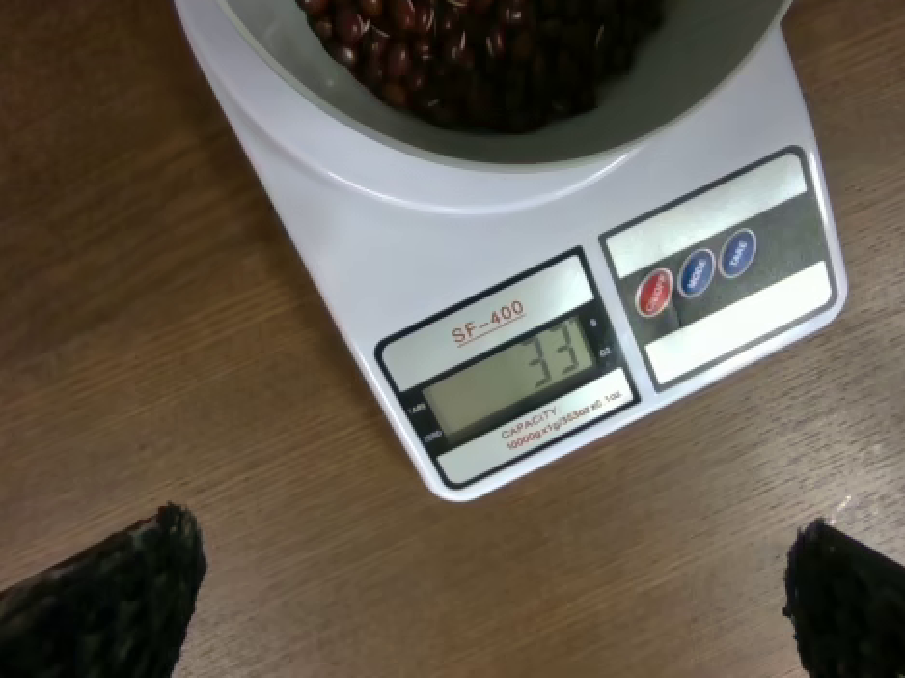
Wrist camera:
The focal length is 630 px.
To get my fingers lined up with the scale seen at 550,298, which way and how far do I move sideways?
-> Right by 1.4 cm.
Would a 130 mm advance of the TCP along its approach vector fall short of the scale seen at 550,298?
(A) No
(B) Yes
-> (A) No
